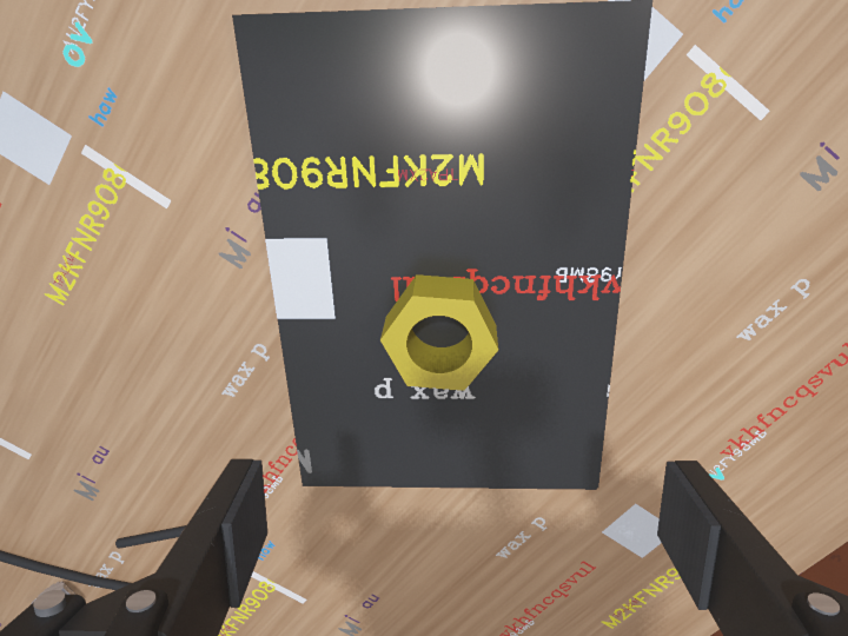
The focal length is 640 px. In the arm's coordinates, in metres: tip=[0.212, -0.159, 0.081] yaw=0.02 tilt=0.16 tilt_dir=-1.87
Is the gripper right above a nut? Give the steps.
Nut: pixel (430, 358)
Where the gripper would land: (463, 307)
Offset right in the image ≈ -0.012 m
Offset up in the image ≈ -0.018 m
Image right, in the arm's axes = (cos(yaw), sin(yaw)) = (cos(0.02), sin(0.02)) = (1.000, 0.020)
Image up, in the arm's axes = (-sin(yaw), cos(yaw)) = (-0.020, 1.000)
Move = offset right × image right + offset up × image up = -0.012 × (1.000, 0.020) + (-0.018) × (-0.020, 1.000) = (-0.012, -0.018) m
New position = tip + move = (0.212, -0.159) + (-0.012, -0.018) = (0.200, -0.177) m
Length of the move = √((-0.012)² + (-0.018)²) = 0.022 m
Lined up (within 0.02 m)? 0.022 ≥ 0.02, so no
